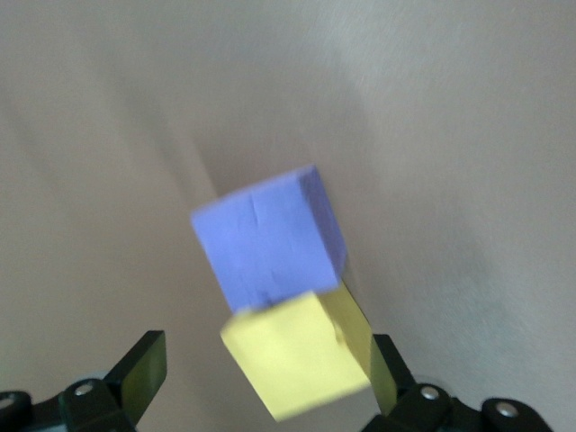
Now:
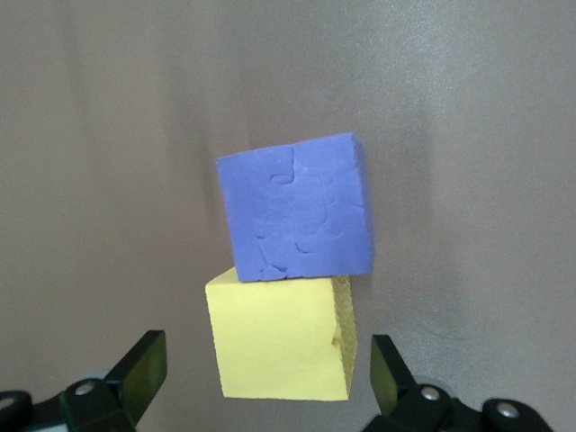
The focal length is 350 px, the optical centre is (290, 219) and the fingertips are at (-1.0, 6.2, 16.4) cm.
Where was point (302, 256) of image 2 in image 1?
[279, 282]
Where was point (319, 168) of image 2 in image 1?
[276, 209]
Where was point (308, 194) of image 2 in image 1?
[272, 233]
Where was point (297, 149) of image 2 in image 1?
[253, 198]
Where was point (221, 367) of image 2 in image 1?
[259, 390]
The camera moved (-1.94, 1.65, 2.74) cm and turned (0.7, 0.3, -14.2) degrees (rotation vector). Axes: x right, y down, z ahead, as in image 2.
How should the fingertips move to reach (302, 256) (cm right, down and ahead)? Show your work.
Match in image 1: (279, 282)
Lens distortion: small
With the camera's turn undone = (279, 282) rotated by (-0.7, -0.3, 14.2) degrees = (261, 282)
Parallax in x = 261 - 302 = -41 px
Pixels from centre = 261 - 290 = -29 px
Depth = (focal length * move right - pixels from centre * move ahead) / parallax = (350 * (-1.94) - (-29) * 2.74) / (-41) = (-679 - (-79.46)) / (-41) = -599.54 / (-41) = 14.6 cm
Right of the camera = (x - centre x) * depth / focal length = (302 - 290) * 14.6 / 350 = 0.5 cm
Down from the camera = (y - centre y) * depth / focal length = (256 - 219) * 14.6 / 350 = 1.5 cm
From the fingertips = (right, down, depth) - fingertips = (0.5, 1.5, 14.6) - (-1.0, 6.2, 16.4) = (1.5, -4.7, -1.8) cm
Would closing now pinch that exact spot? no
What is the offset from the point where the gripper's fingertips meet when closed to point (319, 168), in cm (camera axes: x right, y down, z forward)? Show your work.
Match in image 1: (276, 209)
Lens distortion: small
With the camera's turn undone = (276, 209) rotated by (-0.7, -0.3, 14.2) degrees = (277, 210)
Parallax in x = 277 - 319 = -42 px
Pixels from centre = 277 - 290 = -13 px
Depth = (focal length * move right - pixels from centre * move ahead) / parallax = (350 * (-1.94) - (-13) * 2.74) / (-42) = (-679 - (-35.62)) / (-42) = -643.38 / (-42) = 15.3 cm
Right of the camera = (x - centre x) * depth / focal length = (319 - 290) * 15.3 / 350 = 1.3 cm
Down from the camera = (y - centre y) * depth / focal length = (168 - 219) * 15.3 / 350 = -2.2 cm
From the fingertips = (right, down, depth) - fingertips = (1.3, -2.2, 15.3) - (-1.0, 6.2, 16.4) = (2.3, -8.4, -1.1) cm
Would closing now pinch that exact spot? no
